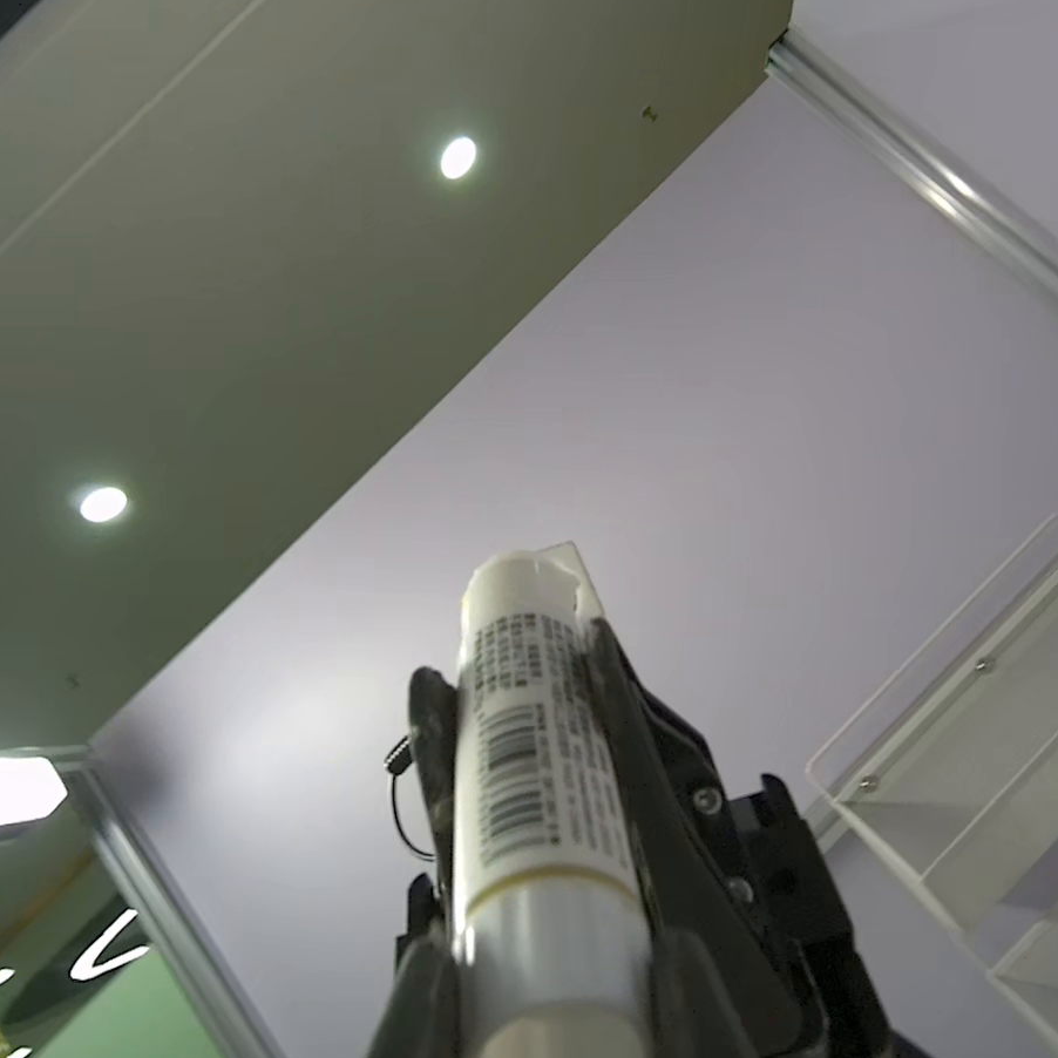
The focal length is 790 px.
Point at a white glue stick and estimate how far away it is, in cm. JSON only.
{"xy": [550, 921], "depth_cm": 8.5}
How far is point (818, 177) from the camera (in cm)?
83.2
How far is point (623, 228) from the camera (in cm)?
85.8
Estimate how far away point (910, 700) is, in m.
0.719
